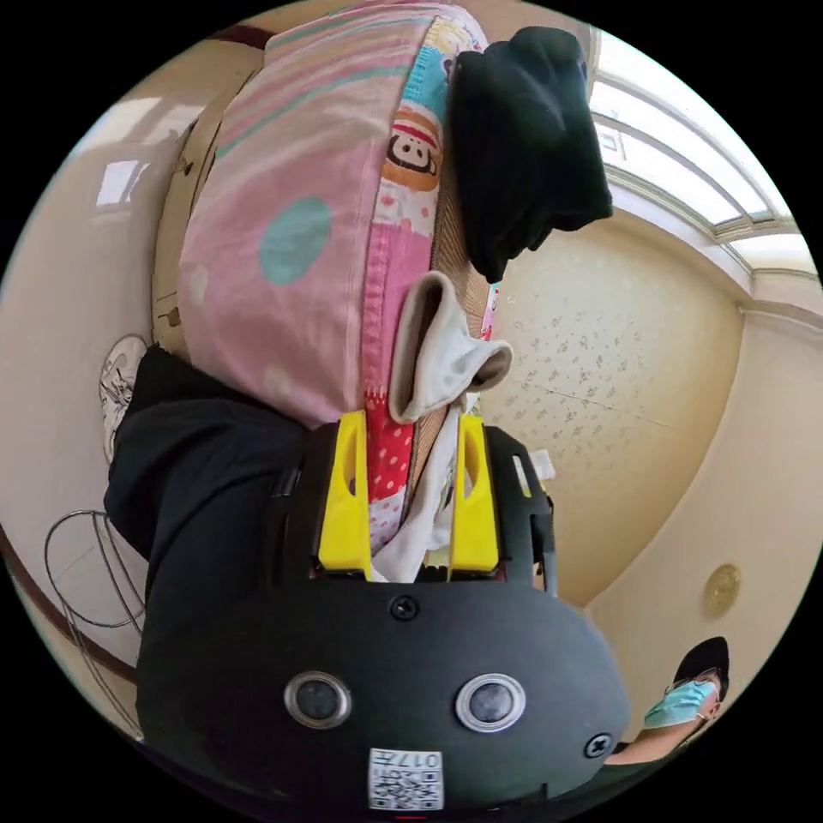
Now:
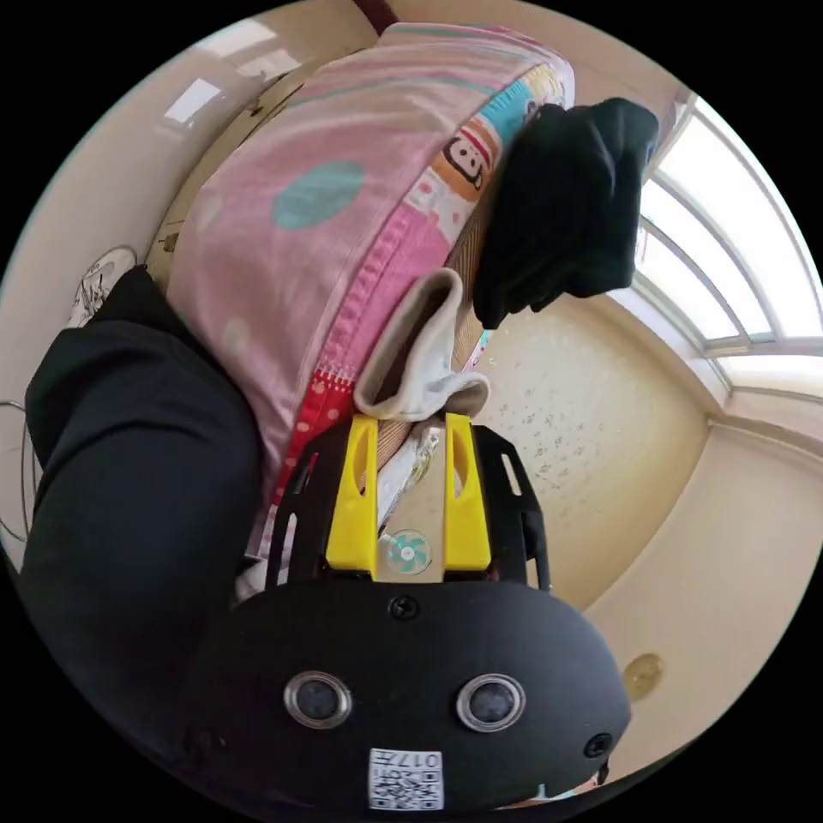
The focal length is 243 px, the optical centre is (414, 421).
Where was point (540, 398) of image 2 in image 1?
[568, 323]
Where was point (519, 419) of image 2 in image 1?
[553, 350]
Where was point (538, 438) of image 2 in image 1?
[578, 363]
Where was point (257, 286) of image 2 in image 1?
[279, 338]
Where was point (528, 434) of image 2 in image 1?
[567, 362]
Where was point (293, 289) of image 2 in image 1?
[312, 331]
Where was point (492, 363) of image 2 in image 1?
[511, 301]
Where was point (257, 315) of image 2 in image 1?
[290, 361]
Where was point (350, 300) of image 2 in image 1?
[367, 328]
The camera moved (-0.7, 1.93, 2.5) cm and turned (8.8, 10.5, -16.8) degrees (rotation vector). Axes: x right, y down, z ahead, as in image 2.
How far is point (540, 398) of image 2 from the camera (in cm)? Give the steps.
Match in image 1: (568, 323)
Lens distortion: too large to triangulate
Depth ≈ 157.2 cm
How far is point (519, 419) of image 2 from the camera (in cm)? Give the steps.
Match in image 1: (553, 350)
Lens distortion: too large to triangulate
Depth ≈ 162.6 cm
